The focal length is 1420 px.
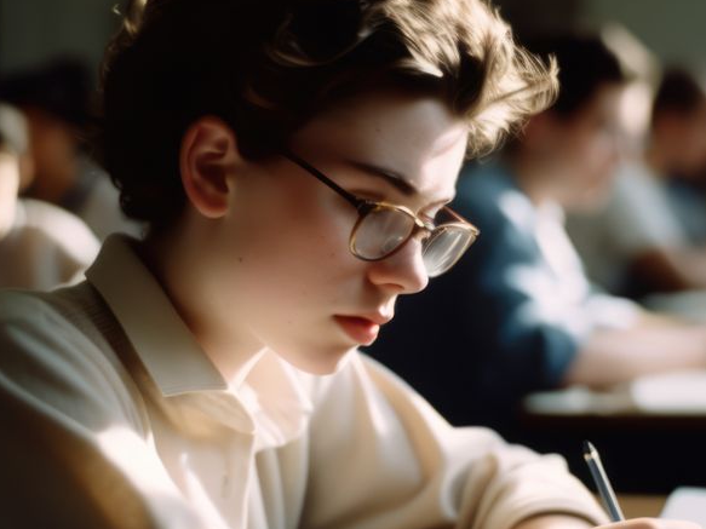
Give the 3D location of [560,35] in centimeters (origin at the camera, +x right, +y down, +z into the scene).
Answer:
(39, -43, 268)

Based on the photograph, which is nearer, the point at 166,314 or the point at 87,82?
the point at 166,314

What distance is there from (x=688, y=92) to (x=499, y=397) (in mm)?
2961

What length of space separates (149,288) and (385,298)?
185mm

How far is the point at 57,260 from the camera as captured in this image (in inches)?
129

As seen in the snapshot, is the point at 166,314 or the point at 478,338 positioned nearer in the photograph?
the point at 166,314

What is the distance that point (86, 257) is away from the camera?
3.29m

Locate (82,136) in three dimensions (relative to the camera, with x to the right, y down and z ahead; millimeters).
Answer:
(-241, -115, 1287)

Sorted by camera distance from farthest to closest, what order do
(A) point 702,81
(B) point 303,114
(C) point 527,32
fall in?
(A) point 702,81 → (C) point 527,32 → (B) point 303,114

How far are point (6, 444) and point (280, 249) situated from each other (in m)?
0.24

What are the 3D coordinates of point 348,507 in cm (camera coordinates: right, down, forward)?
(0, 22, 131)

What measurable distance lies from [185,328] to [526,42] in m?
1.78

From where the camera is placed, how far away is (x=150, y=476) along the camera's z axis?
3.03 ft

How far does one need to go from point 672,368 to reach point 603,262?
1.68 metres

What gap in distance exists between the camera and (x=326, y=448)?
4.34 ft

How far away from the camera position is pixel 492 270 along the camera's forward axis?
7.60ft

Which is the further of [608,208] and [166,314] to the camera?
[608,208]

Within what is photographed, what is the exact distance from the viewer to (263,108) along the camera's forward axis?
1.01 metres

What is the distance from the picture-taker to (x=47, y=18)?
784cm

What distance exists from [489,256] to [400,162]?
1315 millimetres

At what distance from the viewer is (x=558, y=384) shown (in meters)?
2.36

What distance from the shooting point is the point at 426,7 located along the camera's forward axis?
3.47ft

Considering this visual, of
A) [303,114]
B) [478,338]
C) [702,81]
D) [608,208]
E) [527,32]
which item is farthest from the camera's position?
[702,81]
